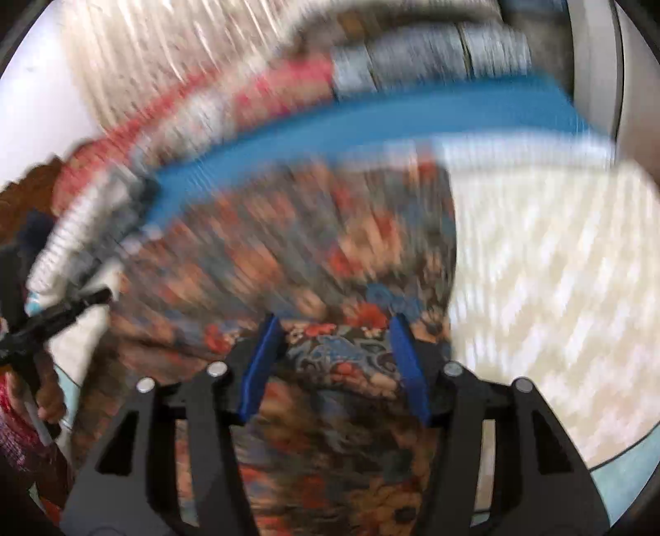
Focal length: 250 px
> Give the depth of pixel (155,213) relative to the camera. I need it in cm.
42.5 cm
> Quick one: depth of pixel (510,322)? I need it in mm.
127 mm
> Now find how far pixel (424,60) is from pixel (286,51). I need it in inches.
12.9 in
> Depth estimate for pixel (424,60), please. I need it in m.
0.378 m
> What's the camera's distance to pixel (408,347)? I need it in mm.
92 mm
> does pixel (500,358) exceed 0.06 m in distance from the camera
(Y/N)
Y
